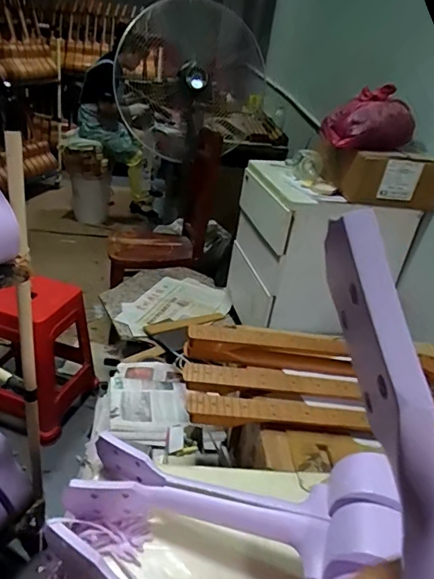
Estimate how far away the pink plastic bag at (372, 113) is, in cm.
118.6
